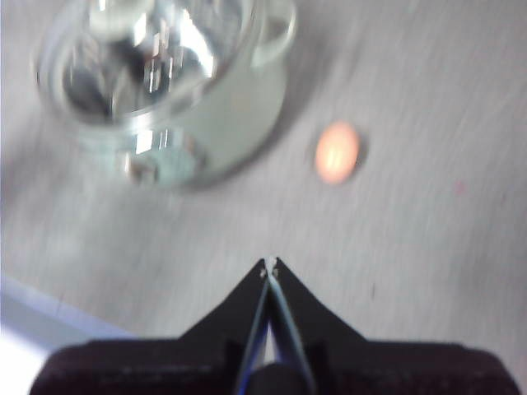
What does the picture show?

A pale green pot with a shiny lid stands on a grey surface near a small orange-brown egg-shaped object, with a dark gripper at the bottom edge.

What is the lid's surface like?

Shiny and reflective

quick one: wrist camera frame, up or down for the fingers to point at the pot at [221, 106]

Go up.

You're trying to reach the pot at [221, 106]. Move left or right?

Should be left.

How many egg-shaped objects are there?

There is one.

